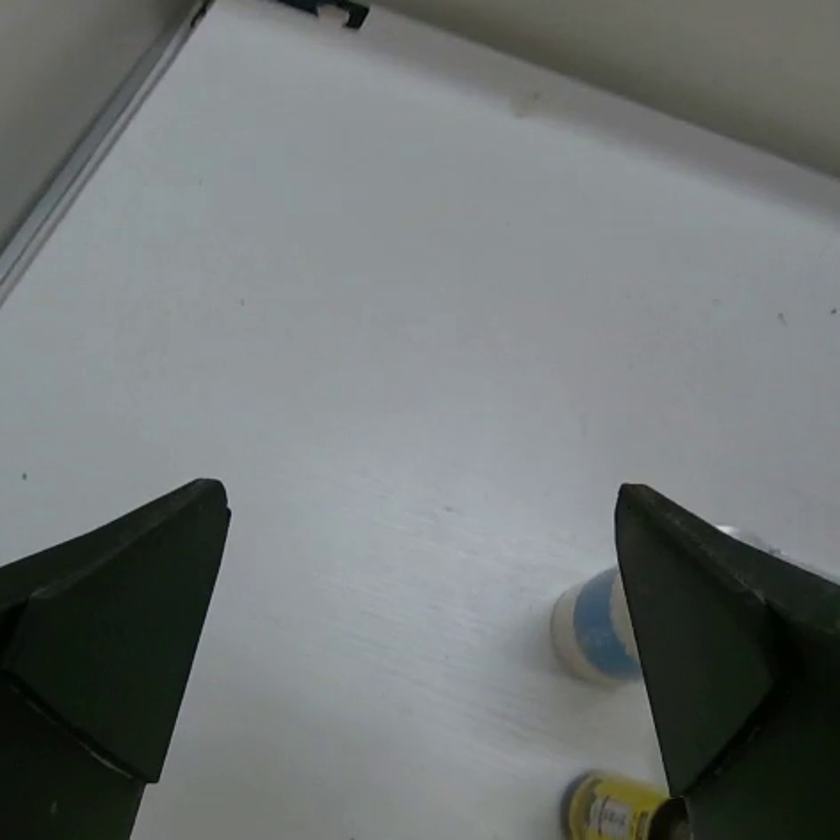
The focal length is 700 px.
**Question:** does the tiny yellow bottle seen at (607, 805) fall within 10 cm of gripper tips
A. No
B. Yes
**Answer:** A

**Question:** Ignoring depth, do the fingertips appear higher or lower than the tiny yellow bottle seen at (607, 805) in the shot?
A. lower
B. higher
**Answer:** B

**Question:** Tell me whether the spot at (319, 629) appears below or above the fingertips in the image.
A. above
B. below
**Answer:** B

